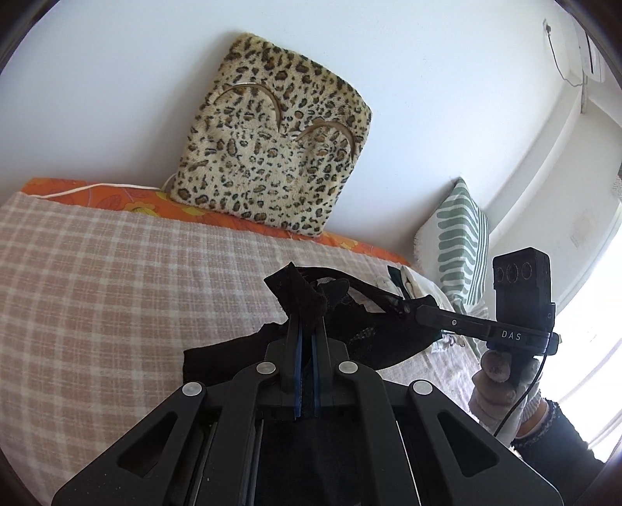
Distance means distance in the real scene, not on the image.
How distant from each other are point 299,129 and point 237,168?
0.485 feet

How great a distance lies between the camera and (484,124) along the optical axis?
2.087 feet

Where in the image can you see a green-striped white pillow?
(463, 234)

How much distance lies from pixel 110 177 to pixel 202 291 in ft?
1.202

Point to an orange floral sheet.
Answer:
(97, 195)

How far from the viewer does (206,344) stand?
0.808 feet

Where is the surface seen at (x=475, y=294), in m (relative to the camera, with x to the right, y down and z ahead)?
(0.879, 0.193, 1.015)

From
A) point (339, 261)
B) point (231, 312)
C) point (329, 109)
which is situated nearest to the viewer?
point (231, 312)

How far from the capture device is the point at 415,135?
59.5 centimetres

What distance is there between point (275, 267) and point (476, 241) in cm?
96.9

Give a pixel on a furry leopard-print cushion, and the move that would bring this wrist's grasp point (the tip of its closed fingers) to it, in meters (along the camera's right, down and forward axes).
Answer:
[272, 156], offset (-0.068, -0.234, 0.309)

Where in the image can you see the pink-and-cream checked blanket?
[117,292]

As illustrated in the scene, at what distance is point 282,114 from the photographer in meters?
0.403

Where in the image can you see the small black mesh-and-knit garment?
(373, 331)

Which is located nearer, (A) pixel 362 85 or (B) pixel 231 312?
(B) pixel 231 312

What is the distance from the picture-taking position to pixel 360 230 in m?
0.804

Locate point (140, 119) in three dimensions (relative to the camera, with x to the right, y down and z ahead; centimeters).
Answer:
(-32.6, -27.1, 32.4)

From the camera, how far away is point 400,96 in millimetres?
486

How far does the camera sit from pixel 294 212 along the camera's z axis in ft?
1.688

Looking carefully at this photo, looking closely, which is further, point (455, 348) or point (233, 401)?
point (455, 348)

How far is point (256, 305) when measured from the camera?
0.331 m

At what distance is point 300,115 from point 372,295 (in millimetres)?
389
